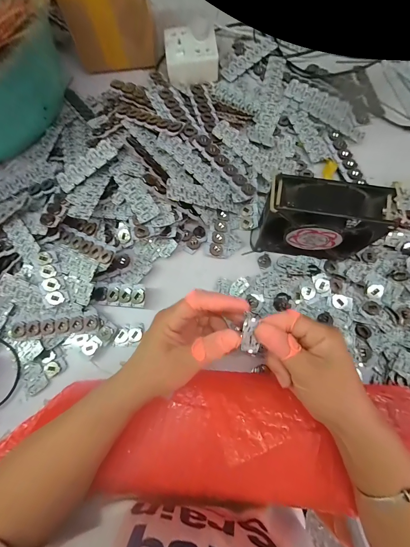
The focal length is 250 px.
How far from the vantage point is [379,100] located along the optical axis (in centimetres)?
40.7

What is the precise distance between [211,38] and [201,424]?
0.571 meters

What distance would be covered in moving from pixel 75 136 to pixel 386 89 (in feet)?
1.682

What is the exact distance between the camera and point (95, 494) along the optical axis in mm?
283

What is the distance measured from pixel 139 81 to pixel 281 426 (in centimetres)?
56.0

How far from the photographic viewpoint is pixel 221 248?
1.152 ft

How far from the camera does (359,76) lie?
0.421 metres

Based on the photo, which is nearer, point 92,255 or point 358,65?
point 92,255

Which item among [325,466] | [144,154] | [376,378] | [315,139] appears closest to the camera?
[325,466]

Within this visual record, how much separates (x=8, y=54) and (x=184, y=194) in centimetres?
26.1

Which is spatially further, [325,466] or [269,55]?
[269,55]

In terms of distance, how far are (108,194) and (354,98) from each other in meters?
0.417

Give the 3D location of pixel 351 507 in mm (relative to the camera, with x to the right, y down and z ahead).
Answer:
(152, 242, 262)

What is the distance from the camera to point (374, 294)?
1.045ft

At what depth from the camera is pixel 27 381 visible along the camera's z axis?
0.319 m

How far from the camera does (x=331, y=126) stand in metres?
0.394

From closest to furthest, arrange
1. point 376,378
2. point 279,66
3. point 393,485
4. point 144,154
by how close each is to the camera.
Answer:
1. point 393,485
2. point 376,378
3. point 144,154
4. point 279,66

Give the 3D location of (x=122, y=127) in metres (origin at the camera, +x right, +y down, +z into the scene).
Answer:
(-0.118, -0.209, 0.363)

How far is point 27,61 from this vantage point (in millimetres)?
319

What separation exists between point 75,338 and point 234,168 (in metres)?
0.309

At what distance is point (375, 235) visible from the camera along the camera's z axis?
0.263 metres

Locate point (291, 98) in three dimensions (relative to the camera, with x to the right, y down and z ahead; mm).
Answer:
(144, -291, 420)

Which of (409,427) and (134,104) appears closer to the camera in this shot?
(409,427)
